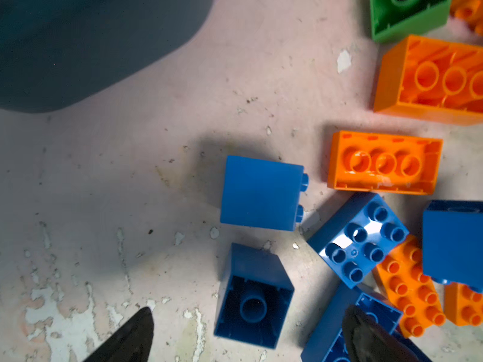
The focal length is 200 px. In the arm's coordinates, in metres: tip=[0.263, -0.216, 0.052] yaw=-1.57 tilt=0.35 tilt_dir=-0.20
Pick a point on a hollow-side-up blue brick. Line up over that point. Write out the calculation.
Hollow-side-up blue brick: pixel (253, 304)
Where the gripper would land: (244, 307)
Gap right in the image: about 0.006 m
Gap up in the image: about -0.002 m
Image right, in the arm's axes = (cos(yaw), sin(yaw)) = (cos(-1.57), sin(-1.57)) = (0.001, -1.000)
Image up, in the arm's axes = (-sin(yaw), cos(yaw)) = (1.000, 0.001)
Move = gap right * image right + gap up * image up = 0.006 * (0.001, -1.000) + (-0.002) * (1.000, 0.001) = (-0.002, -0.006) m
Goal = tip + move = (0.263, -0.216) + (-0.002, -0.006) = (0.261, -0.222) m
Length of the move = sqrt((-0.002)^2 + (-0.006)^2) = 0.006 m
Lined up before the move (within 0.02 m)? 0.006 < 0.02, so yes
